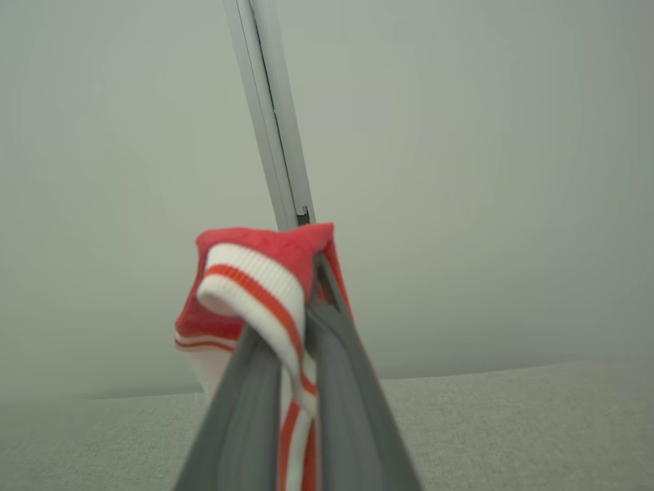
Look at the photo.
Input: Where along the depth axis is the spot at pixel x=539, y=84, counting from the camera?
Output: Close to 46.3 cm.
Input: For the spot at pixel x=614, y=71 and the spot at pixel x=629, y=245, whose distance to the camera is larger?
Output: the spot at pixel x=629, y=245
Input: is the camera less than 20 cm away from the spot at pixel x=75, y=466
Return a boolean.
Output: False
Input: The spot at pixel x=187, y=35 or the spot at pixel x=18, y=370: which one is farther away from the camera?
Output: The spot at pixel x=18, y=370, by depth.
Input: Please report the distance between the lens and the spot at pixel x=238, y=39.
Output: Looks like 47.8 cm.
